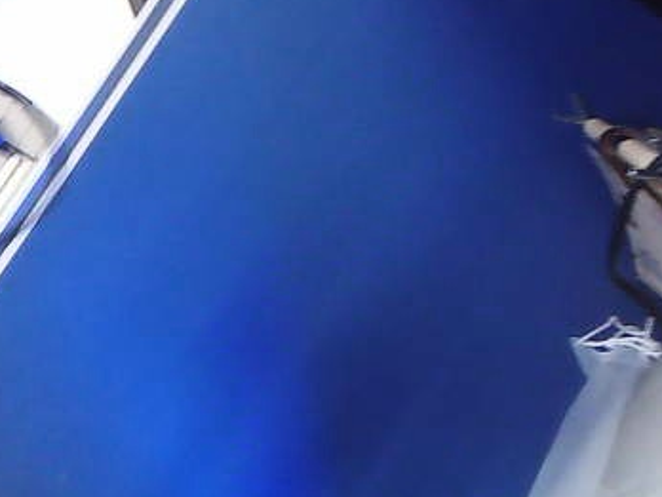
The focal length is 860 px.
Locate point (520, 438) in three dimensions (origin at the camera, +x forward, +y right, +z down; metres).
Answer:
(0.601, 0.130, 0.131)

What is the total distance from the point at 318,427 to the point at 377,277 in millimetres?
109

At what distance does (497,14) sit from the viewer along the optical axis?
2.008 ft

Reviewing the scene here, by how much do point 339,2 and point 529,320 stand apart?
0.837 ft

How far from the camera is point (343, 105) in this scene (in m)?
0.589

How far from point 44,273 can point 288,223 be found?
0.161m

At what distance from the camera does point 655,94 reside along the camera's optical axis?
63.0 centimetres

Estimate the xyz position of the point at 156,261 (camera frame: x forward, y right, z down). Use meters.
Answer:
(0.563, -0.114, 0.009)

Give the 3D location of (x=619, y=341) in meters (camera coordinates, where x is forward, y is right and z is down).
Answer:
(0.594, 0.195, 0.063)

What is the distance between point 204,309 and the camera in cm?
56.7

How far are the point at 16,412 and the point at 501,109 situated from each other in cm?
38.5

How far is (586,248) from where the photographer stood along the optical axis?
0.619 m

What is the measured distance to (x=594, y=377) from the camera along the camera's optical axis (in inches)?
23.64

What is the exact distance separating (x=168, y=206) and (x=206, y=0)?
0.455ft

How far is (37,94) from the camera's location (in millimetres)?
2316

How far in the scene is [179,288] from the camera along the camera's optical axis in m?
0.565

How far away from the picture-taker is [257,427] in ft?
1.872

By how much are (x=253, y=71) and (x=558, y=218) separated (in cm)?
23.7
